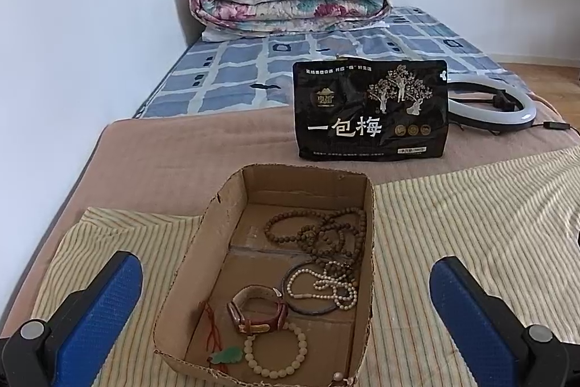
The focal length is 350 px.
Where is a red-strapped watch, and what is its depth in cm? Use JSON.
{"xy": [259, 311], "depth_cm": 33.0}
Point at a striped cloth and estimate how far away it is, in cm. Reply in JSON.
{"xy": [481, 231], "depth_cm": 38.2}
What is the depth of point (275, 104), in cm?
73.1
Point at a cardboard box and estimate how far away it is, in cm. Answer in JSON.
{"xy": [190, 271], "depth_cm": 32.6}
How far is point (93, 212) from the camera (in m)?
0.464
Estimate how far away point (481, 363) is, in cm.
6.9
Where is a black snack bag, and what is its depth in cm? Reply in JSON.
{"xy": [370, 111], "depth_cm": 51.0}
